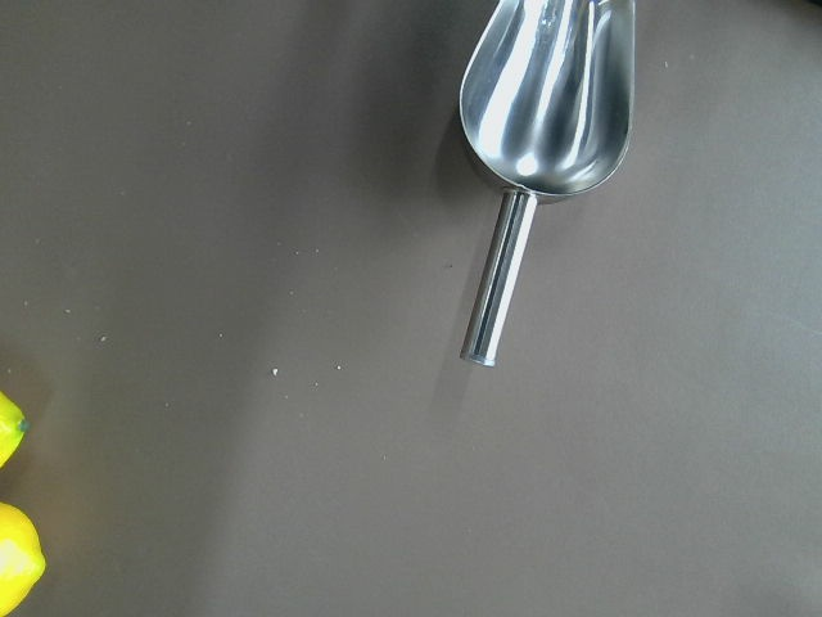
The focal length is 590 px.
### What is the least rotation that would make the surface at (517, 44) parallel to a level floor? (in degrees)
14

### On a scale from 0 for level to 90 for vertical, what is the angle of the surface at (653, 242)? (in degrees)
0

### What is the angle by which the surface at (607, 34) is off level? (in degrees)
15

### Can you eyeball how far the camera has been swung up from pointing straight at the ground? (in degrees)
6

